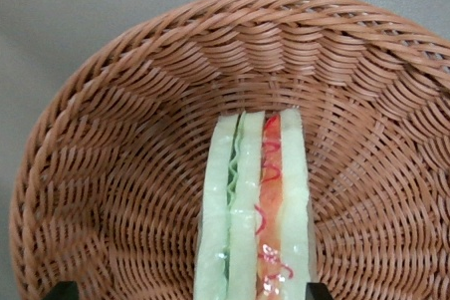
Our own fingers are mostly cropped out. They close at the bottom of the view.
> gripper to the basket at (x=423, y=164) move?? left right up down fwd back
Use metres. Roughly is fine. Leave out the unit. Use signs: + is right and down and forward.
[0.13, -0.04, 0.07]
